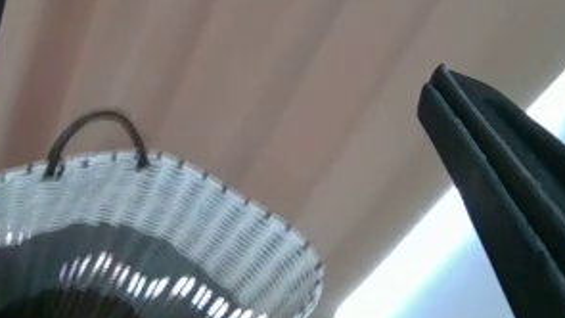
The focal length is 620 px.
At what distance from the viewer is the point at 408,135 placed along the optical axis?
1.11 metres

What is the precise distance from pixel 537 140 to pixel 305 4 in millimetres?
769

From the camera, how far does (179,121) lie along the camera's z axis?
1.02 m

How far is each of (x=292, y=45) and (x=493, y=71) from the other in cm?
32.5

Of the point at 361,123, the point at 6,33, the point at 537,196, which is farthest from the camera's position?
the point at 361,123

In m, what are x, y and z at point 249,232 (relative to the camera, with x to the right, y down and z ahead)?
(-0.049, 0.107, 0.924)

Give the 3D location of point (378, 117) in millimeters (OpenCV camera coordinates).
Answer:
(153, -69, 1077)

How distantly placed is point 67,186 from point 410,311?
0.72m

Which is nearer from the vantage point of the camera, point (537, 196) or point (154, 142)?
point (537, 196)

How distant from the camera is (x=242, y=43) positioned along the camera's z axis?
3.079 ft

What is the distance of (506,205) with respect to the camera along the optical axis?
0.539ft

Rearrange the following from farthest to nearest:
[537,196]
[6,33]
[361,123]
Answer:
[361,123], [6,33], [537,196]

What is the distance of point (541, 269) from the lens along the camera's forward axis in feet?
0.49

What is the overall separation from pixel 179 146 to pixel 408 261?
520 millimetres

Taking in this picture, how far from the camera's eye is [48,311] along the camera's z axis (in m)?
0.95

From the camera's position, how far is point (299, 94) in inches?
40.25

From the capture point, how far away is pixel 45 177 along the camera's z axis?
29.07 inches

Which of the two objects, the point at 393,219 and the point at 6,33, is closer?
the point at 6,33

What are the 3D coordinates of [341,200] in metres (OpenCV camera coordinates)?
(0.104, 0.075, 1.201)

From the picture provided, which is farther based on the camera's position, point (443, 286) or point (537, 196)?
point (443, 286)

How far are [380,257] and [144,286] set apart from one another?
20.74 inches

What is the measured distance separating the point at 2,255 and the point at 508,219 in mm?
772

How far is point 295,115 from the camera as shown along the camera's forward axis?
1.05 meters
